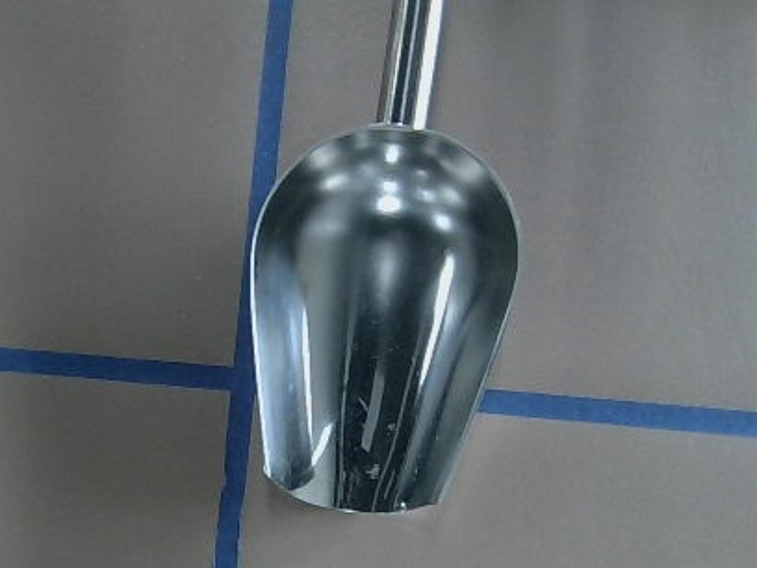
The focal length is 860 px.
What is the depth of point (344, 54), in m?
0.356
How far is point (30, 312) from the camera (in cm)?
36.6
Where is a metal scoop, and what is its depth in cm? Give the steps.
Pixel: (386, 338)
Edges: (255, 231), (516, 231)
Apparent span = 516 - 255 = 261 px
True span ≈ 9.5 cm
Depth = focal length · true span / apparent span = 860 · 9.5 / 261 = 31.3 cm
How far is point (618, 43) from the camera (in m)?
0.347
